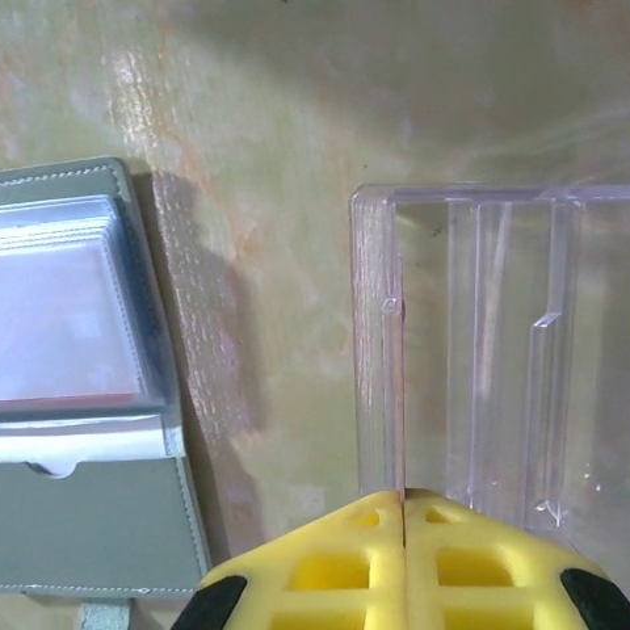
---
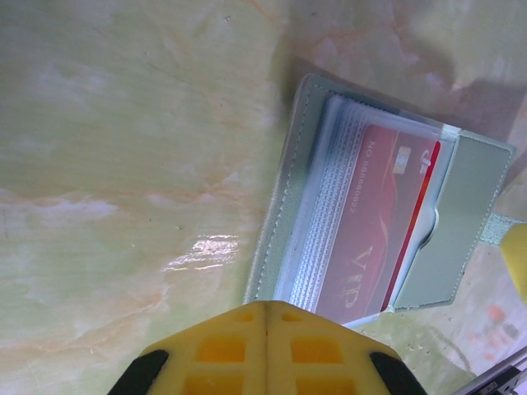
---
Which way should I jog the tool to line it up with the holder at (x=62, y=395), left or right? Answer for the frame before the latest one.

Left.

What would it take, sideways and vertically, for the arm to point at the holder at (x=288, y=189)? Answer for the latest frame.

Right by 0.3 in, then up by 0.8 in.

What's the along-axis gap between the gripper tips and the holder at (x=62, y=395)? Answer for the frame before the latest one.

2.9 in.

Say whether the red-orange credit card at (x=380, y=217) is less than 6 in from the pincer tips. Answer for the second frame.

Yes.

